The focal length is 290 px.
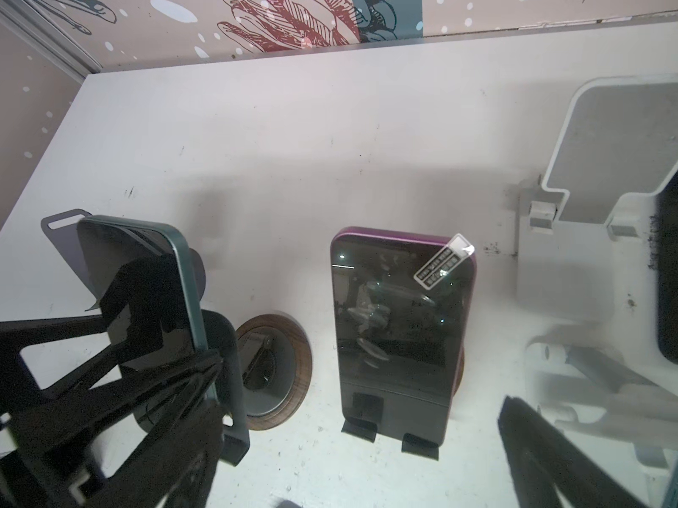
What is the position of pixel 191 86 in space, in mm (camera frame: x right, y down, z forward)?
(-221, -238, 452)

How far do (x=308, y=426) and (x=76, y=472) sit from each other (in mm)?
162

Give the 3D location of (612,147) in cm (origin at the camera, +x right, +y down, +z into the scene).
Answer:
(15.7, -5.8, 14.9)

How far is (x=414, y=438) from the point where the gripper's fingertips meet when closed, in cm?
12.6

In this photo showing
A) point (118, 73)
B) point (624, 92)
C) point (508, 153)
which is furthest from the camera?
point (118, 73)

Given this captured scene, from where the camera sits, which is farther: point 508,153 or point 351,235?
point 508,153

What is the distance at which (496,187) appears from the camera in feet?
0.84

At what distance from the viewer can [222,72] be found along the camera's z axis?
43.9 centimetres

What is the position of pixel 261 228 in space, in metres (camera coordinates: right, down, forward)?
(-0.085, -0.027, 0.329)

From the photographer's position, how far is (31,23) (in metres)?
0.52

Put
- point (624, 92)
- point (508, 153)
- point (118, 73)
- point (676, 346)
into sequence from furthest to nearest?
point (118, 73) → point (508, 153) → point (676, 346) → point (624, 92)

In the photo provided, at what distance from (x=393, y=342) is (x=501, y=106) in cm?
26.3

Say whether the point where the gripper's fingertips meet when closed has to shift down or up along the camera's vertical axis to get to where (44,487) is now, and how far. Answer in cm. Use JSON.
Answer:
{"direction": "down", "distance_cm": 2.6}

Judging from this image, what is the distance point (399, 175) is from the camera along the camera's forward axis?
29.3 centimetres

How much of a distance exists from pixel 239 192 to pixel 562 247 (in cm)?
33.9

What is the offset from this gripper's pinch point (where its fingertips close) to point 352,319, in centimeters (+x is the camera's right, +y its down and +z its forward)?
(0.0, -1.5, 6.7)

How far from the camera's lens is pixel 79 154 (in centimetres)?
48.7

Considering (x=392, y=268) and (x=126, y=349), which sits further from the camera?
(x=126, y=349)

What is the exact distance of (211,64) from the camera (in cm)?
45.4

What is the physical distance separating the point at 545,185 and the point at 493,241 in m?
0.07

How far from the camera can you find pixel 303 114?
36.2 centimetres

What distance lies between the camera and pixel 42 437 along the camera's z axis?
0.356 ft

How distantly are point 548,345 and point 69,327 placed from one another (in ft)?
0.98

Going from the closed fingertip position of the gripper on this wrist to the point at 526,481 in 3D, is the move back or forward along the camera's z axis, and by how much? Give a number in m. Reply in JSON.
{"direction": "back", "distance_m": 0.018}

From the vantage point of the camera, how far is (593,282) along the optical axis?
0.21 metres

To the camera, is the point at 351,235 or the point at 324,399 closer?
the point at 351,235

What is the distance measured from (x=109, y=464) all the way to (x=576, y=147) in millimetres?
465
